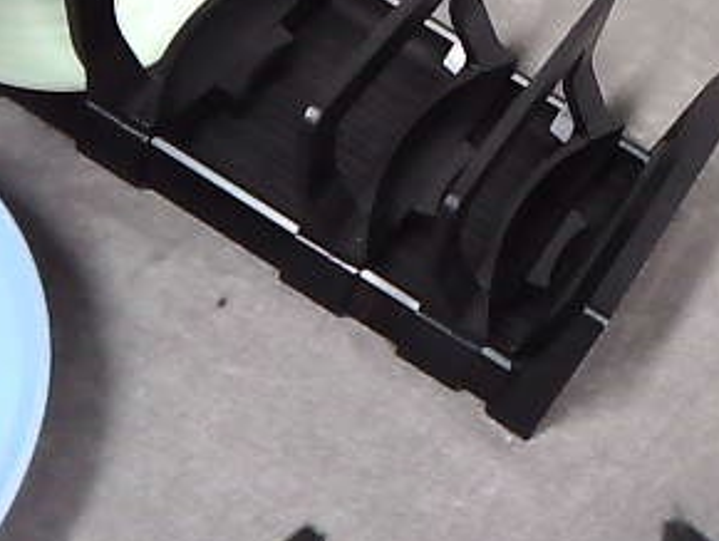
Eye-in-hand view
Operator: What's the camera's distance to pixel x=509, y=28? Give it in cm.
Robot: Looks like 42.7 cm.
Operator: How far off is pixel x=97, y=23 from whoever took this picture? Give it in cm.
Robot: Roughly 33.5 cm.
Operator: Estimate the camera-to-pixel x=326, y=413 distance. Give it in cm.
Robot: Close to 34.0 cm.
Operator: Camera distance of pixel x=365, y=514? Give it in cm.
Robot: Close to 32.6 cm.
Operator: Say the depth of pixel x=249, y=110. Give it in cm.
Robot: Somewhere near 36.5 cm.
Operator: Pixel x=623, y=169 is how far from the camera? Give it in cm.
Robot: 37.3 cm.
